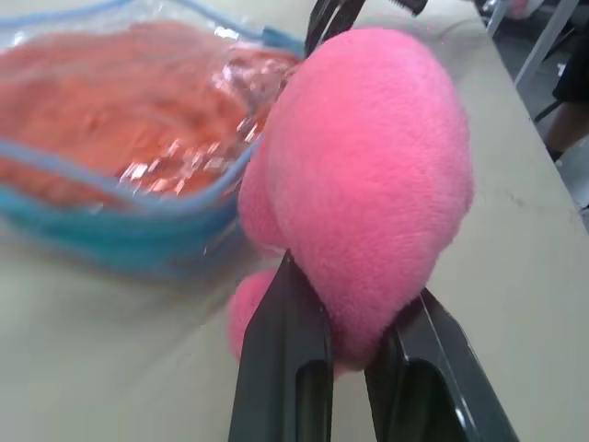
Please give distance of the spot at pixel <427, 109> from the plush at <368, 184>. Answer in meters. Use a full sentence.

The real-world distance between the spot at pixel <427, 109> and the plush at <368, 184> is approximately 0.021 meters.

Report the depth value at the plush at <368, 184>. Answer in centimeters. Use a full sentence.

The distance between the lens and the plush at <368, 184> is 6.0 centimeters.

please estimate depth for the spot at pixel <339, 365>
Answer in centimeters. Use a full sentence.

The distance between the lens and the spot at pixel <339, 365> is 6.8 centimeters.

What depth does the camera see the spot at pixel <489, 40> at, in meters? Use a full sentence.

The depth of the spot at pixel <489, 40> is 0.372 meters.

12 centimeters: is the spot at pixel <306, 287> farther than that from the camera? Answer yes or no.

no

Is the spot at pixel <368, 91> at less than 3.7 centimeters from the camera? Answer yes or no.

no

